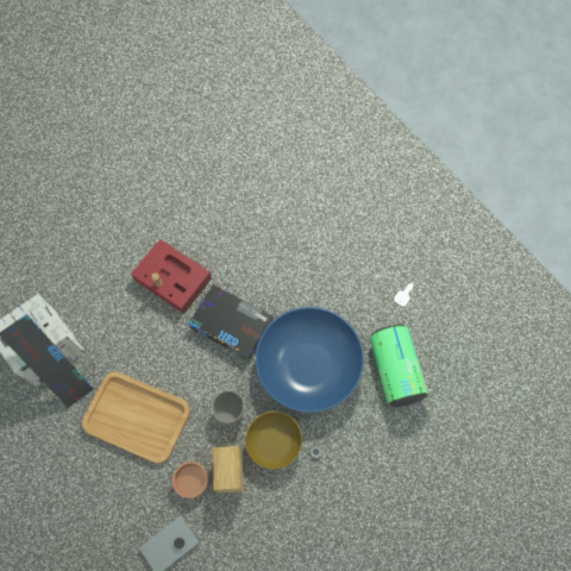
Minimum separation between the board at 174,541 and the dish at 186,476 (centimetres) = 2.7
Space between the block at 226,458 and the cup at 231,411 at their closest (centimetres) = 4.0
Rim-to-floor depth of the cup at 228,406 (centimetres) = 3.5
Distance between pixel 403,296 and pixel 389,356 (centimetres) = 14.0
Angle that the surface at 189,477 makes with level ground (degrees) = 0
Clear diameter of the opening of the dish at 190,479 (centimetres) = 4.9
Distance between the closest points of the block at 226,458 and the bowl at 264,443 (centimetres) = 0.9
